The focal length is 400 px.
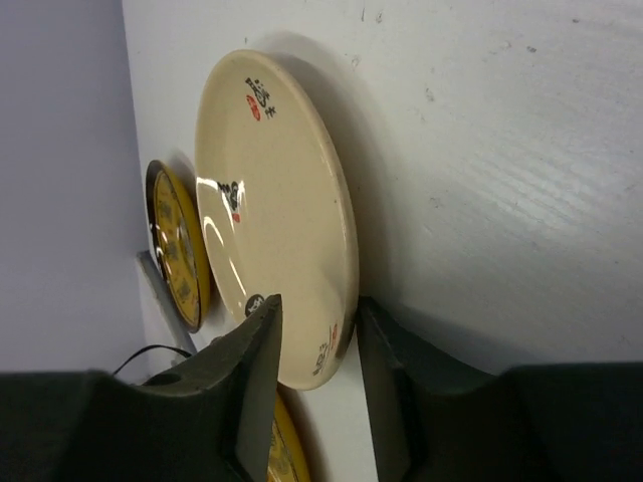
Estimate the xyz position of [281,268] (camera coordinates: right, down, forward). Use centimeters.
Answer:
(-2.2, 1.2, 19.4)

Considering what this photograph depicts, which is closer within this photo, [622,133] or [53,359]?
[622,133]

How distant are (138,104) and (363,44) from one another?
0.350 metres

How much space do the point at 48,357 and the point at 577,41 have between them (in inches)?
29.47

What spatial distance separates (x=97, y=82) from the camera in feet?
1.445

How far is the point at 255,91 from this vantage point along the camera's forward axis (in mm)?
172

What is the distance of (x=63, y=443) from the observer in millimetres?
31

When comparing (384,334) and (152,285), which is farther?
(152,285)

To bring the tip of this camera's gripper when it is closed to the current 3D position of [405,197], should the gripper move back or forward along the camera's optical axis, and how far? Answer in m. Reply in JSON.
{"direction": "back", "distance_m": 0.024}

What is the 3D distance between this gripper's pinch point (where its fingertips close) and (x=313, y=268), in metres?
0.023

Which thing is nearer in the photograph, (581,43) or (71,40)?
(581,43)

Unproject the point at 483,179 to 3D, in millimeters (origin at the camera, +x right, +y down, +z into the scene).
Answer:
(41, -17, 102)

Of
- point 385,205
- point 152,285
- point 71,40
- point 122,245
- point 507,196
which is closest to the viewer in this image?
point 507,196

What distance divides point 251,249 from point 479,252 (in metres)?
0.142

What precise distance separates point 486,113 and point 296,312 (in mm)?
124

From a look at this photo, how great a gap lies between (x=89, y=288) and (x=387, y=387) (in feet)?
2.001

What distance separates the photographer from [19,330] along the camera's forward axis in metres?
0.556

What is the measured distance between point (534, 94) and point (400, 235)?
0.057 meters

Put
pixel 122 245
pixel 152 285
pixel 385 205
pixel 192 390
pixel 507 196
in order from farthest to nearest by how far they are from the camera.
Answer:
pixel 122 245 → pixel 152 285 → pixel 385 205 → pixel 507 196 → pixel 192 390

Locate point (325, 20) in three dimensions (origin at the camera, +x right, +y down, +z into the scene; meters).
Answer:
(0.000, -0.079, 0.138)

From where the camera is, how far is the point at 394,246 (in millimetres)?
133

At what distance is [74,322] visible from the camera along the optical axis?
60.0 cm

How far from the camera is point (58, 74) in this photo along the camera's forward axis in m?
0.418

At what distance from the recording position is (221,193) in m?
0.238

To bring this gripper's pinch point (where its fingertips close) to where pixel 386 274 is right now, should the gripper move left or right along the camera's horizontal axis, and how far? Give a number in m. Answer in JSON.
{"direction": "right", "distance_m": 0.023}

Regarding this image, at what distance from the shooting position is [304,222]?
0.167m

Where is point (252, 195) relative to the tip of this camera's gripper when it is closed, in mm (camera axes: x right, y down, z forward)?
(-36, -48, 58)
